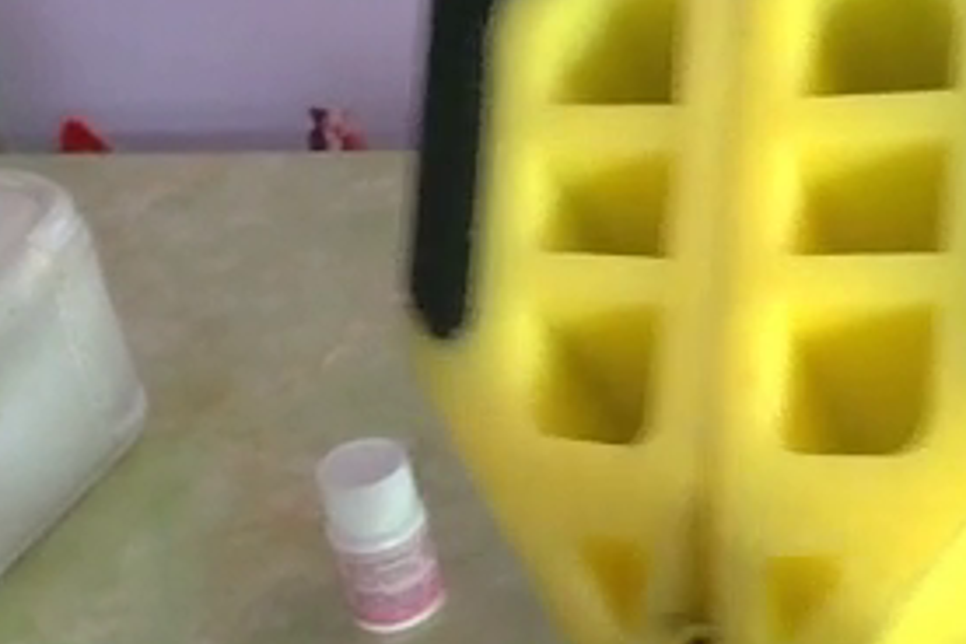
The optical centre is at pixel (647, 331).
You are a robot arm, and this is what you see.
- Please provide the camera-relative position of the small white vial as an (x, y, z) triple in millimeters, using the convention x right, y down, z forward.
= -75, 48, 376
